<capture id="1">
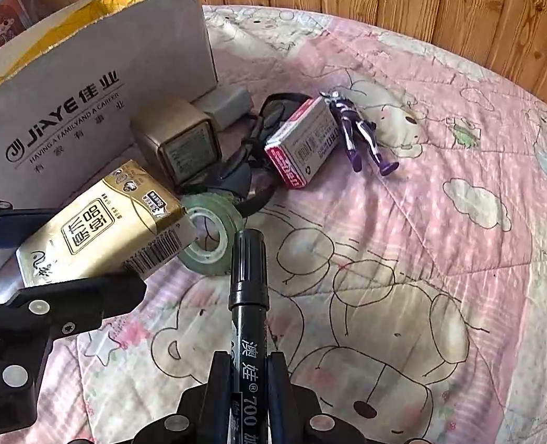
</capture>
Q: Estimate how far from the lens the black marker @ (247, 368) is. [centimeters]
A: approximately 9.9 centimetres
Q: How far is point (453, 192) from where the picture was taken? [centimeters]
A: approximately 22.8 centimetres
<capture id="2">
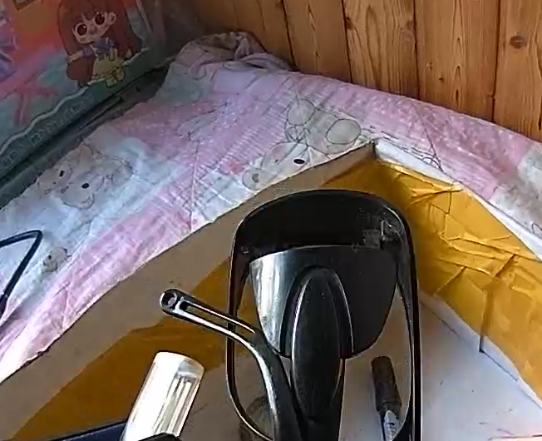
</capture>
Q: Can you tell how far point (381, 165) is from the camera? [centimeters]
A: approximately 28.8 centimetres
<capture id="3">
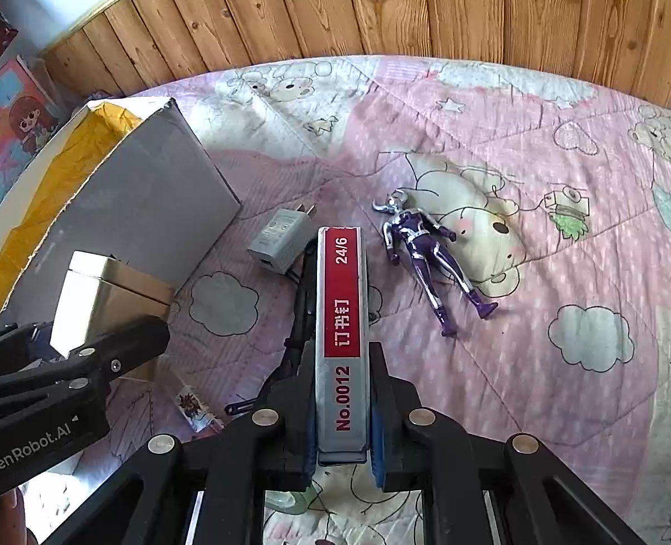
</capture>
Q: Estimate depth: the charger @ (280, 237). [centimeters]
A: approximately 21.6 centimetres
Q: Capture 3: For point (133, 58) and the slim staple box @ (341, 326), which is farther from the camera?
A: point (133, 58)
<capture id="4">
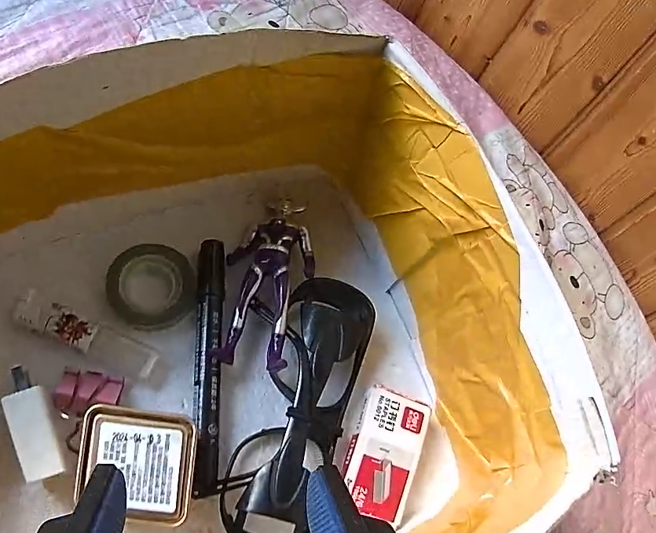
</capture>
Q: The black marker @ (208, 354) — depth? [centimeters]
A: approximately 22.9 centimetres
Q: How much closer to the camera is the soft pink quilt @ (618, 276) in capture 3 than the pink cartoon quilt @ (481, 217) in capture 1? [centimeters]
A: 6.2 centimetres
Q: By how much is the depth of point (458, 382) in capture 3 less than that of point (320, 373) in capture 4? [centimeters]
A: 7.3 centimetres
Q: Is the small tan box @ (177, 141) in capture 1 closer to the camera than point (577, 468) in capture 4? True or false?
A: false
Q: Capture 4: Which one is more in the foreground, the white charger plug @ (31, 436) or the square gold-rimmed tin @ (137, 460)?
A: the square gold-rimmed tin
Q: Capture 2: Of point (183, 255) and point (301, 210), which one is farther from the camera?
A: point (183, 255)
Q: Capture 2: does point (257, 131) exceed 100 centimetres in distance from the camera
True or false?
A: false
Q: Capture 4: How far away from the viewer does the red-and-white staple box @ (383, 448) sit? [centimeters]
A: approximately 23.0 centimetres
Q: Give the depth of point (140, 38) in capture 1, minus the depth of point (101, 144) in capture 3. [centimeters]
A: -7.2 centimetres
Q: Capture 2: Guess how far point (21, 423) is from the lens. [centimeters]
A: approximately 22.2 centimetres
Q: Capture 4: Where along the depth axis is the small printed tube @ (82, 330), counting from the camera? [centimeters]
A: approximately 21.6 centimetres
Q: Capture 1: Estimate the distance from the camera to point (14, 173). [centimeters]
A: approximately 18.8 centimetres
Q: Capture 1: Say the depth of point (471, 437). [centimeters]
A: approximately 13.0 centimetres
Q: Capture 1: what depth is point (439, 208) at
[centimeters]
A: approximately 22.2 centimetres
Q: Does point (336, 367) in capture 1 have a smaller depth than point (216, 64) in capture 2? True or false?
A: true
